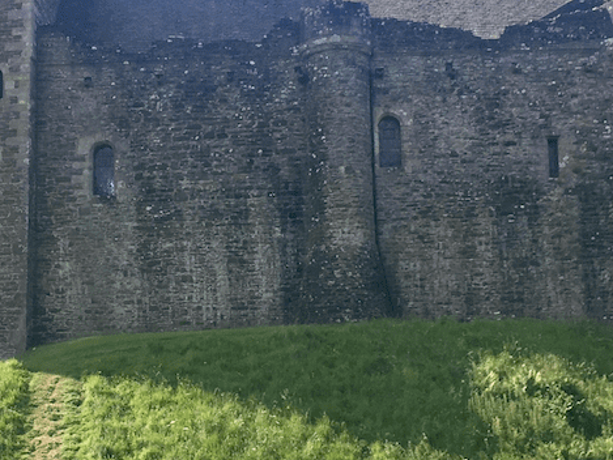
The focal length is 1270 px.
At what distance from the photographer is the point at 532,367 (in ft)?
75.6

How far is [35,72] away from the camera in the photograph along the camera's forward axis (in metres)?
30.4

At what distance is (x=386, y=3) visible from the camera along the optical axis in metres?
33.4

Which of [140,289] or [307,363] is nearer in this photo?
[307,363]

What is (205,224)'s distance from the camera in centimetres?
2954

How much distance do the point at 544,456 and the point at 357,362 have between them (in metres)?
4.21

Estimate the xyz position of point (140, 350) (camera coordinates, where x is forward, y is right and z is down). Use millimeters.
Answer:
(24650, -3226, 2358)

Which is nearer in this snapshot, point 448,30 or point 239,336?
point 239,336

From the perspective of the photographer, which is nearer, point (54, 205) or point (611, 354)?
point (611, 354)

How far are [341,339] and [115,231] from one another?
7.33 metres

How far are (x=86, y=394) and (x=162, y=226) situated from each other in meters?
7.44

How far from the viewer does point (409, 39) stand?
101ft

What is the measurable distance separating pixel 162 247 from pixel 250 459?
1011 centimetres

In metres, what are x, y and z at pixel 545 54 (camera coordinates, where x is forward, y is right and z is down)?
(30.68, 5.57, -4.16)

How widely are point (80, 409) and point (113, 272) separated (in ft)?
24.6

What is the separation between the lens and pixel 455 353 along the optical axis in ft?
78.4

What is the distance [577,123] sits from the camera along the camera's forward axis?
100.0 feet

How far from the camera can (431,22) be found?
32.4 m

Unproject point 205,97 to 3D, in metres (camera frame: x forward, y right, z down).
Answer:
(30.16, -2.39, -3.17)

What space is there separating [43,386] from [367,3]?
1468 cm

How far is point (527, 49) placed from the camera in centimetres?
3069
